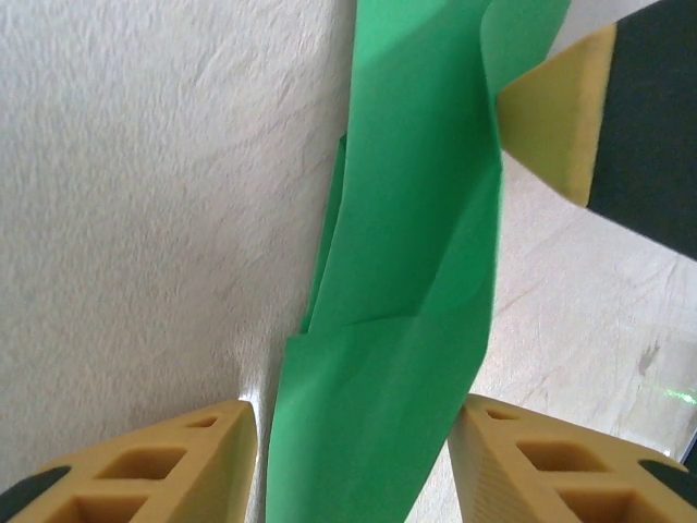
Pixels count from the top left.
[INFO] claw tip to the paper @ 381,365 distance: 1.4 cm
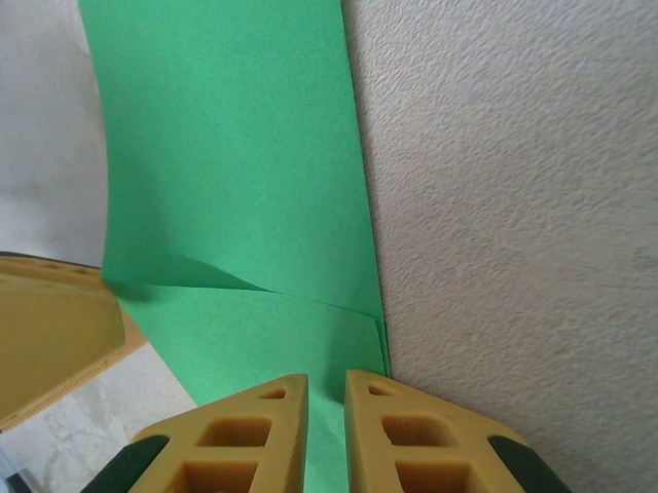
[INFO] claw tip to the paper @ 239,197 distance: 5.0 cm
